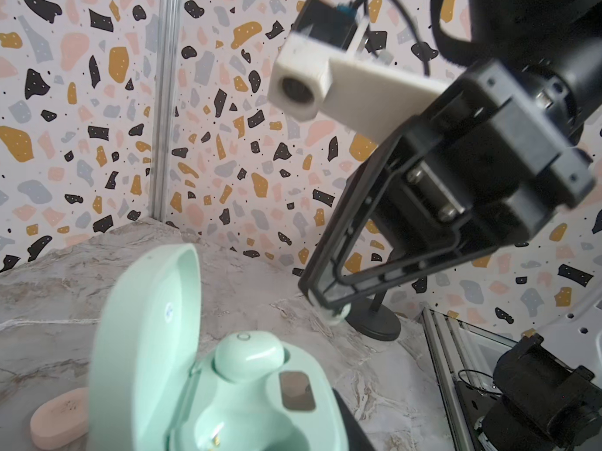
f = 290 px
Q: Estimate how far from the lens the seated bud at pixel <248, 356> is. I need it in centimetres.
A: 8.1 cm
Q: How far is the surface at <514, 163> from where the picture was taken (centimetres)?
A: 13.0 cm
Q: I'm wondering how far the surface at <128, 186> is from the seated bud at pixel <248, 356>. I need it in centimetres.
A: 73.2 cm
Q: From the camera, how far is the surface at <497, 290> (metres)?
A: 0.692 m
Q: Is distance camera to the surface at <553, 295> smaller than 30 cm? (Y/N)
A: N
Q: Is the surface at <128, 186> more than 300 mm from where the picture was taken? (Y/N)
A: Y
